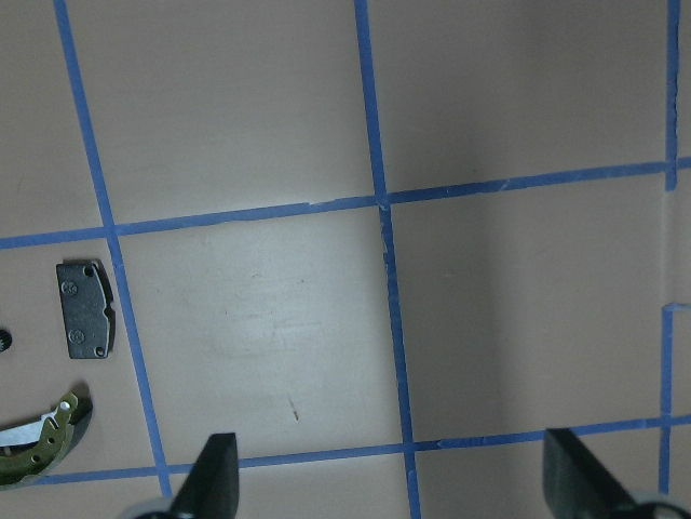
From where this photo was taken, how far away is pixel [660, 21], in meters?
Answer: 0.392m.
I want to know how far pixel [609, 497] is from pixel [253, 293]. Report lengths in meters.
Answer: 0.368m.
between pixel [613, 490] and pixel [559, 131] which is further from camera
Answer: Pixel [559, 131].
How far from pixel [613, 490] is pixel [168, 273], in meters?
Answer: 0.401m.
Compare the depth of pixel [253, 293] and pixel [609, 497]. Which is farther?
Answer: Pixel [253, 293].
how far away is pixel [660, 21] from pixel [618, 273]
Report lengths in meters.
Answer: 0.204m.
